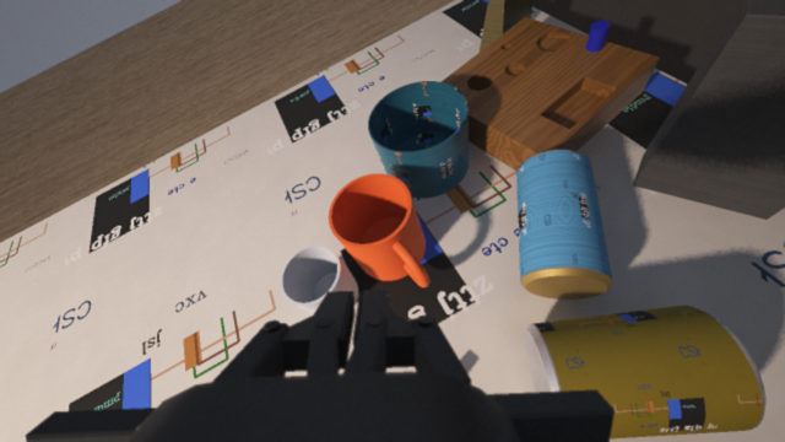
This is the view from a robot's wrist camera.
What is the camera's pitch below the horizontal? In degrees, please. 56
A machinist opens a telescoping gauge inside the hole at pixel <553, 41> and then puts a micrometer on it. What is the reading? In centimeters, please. 3.9
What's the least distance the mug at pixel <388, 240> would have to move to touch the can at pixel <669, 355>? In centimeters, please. 8.3
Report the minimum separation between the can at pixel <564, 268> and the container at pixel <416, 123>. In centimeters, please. 5.8
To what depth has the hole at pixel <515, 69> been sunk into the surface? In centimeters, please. 0.7
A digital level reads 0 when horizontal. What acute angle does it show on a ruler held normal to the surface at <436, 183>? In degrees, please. 1
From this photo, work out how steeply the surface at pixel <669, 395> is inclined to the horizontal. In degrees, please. 27
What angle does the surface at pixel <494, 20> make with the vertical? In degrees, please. 0
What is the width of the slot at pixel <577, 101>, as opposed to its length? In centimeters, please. 3.6
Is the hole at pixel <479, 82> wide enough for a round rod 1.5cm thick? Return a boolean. True
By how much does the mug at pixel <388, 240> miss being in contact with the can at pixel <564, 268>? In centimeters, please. 7.6
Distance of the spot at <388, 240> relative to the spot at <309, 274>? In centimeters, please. 11.4
